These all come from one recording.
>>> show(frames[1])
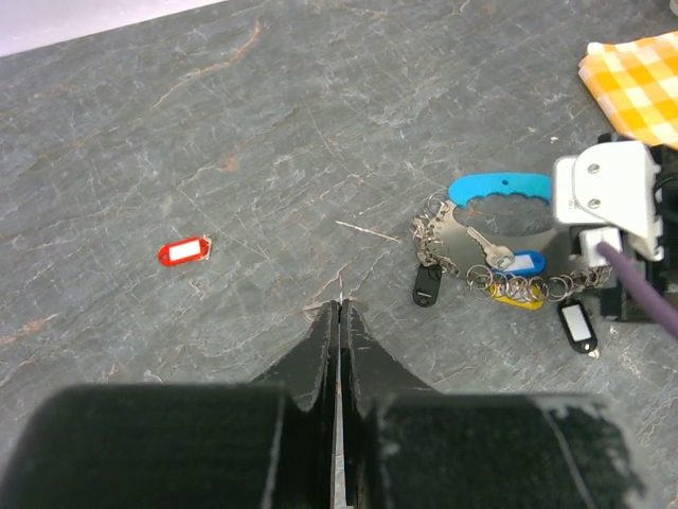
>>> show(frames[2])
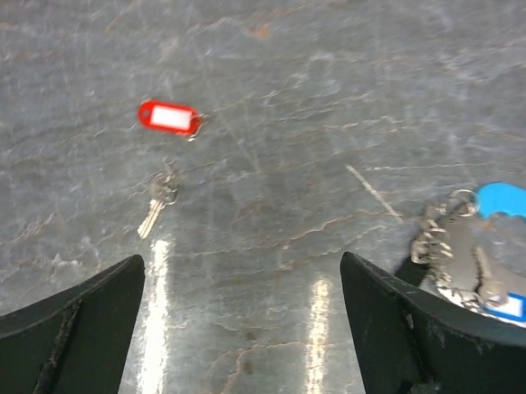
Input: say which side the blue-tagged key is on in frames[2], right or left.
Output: Right.
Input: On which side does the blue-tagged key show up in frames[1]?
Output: Right.
